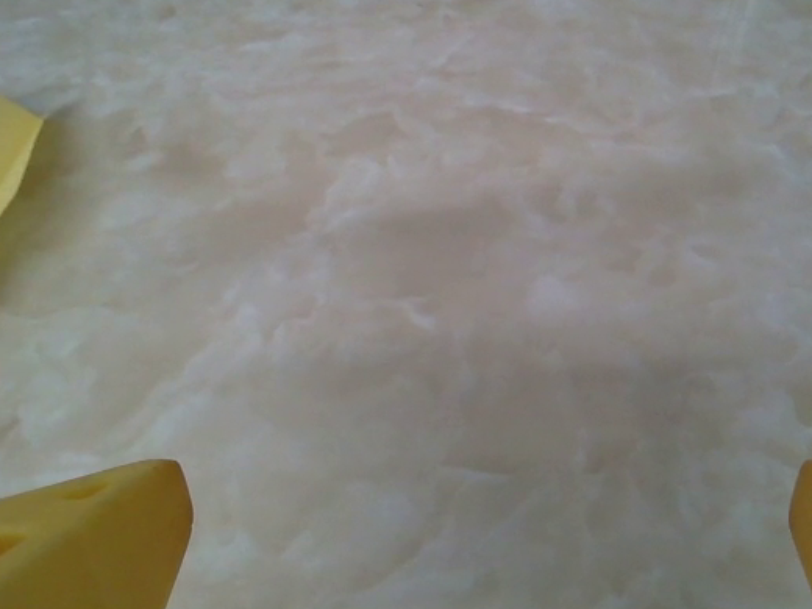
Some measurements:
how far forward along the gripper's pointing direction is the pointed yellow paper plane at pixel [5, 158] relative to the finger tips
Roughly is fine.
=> 19 centimeters
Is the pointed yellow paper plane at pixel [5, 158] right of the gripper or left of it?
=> Left
